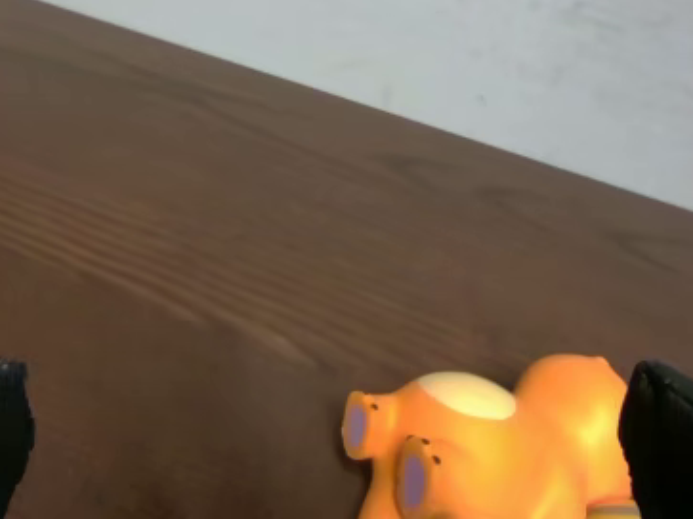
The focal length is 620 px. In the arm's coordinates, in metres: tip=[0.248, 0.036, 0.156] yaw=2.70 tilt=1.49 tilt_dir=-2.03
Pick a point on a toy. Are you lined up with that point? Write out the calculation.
Toy: pixel (480, 451)
Where the gripper would land if it went straight down: below the picture
Gap right in the picture ≈ 0.083 m
Gap up in the picture ≈ 0.072 m
Picture right, in the arm's axes = (cos(yaw), sin(yaw)) = (cos(2.70), sin(2.70)) = (-0.904, 0.427)
Picture up, in the arm's axes = (-sin(yaw), cos(yaw)) = (-0.427, -0.904)
Move = gap right × picture right + gap up × picture up = 0.083 × (-0.904, 0.427) + 0.072 × (-0.427, -0.904) = (-0.106, -0.030) m
Target = tip + move = (0.248, 0.036) + (-0.106, -0.030) = (0.142, 0.006) m
Length of the move = √((-0.106)² + (-0.030)²) = 0.110 m
Lined up (within 0.02 m)? 0.110 ≥ 0.02, so no
